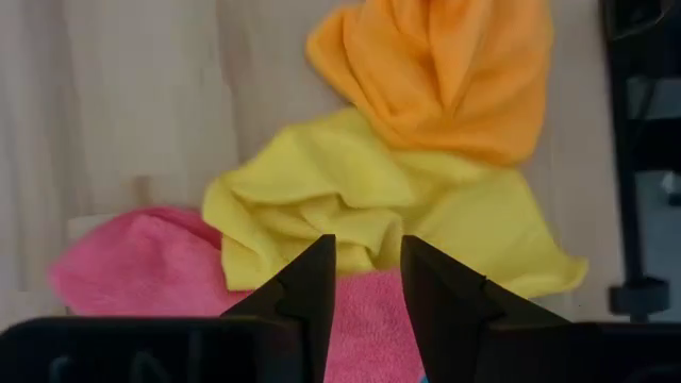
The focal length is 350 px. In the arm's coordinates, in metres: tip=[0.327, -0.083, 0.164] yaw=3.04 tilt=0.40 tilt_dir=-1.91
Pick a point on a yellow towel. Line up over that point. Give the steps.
Yellow towel: pixel (320, 202)
Where the gripper would land: (335, 227)
Error right in the image ≈ -0.013 m
Error up in the image ≈ 0.020 m
Image right, in the arm's axes = (cos(yaw), sin(yaw)) = (cos(3.04), sin(3.04)) = (-0.995, 0.101)
Image up, in the arm's axes = (-sin(yaw), cos(yaw)) = (-0.101, -0.995)
Move = error right × image right + error up × image up = -0.013 × (-0.995, 0.101) + 0.020 × (-0.101, -0.995) = (0.011, -0.021) m
Goal = tip + move = (0.327, -0.083) + (0.011, -0.021) = (0.338, -0.104) m
Length of the move = √(0.011² + (-0.021)²) = 0.024 m
Lined up before the move (within 0.02 m)? 0.024 ≥ 0.02, so no
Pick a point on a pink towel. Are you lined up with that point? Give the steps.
Pink towel: pixel (362, 320)
Where the gripper would land: (335, 227)
Error right in the image ≈ 0.013 m
Error up in the image ≈ -0.058 m
Image right, in the arm's axes = (cos(yaw), sin(yaw)) = (cos(3.04), sin(3.04)) = (-0.995, 0.101)
Image up, in the arm's axes = (-sin(yaw), cos(yaw)) = (-0.101, -0.995)
Move = error right × image right + error up × image up = 0.013 × (-0.995, 0.101) + (-0.058) × (-0.101, -0.995) = (-0.007, 0.059) m
Goal = tip + move = (0.327, -0.083) + (-0.007, 0.059) = (0.320, -0.024) m
Length of the move = √((-0.007)² + 0.059²) = 0.059 m
Lined up (within 0.02 m)? 0.059 ≥ 0.02, so no
